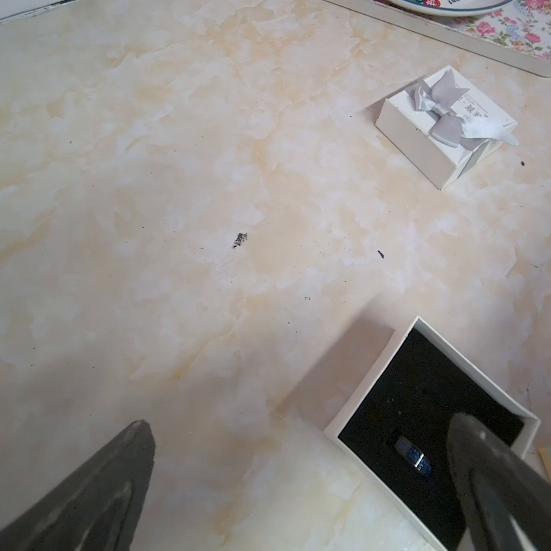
Hit the flat floral tray located at (541,42) sideways toward the nearest side edge of the frame. Which way is that, right or left?
Right
Which side of the gripper, left or right, faces away from the grey satin bow located at (446,126) in the camera image?
Left
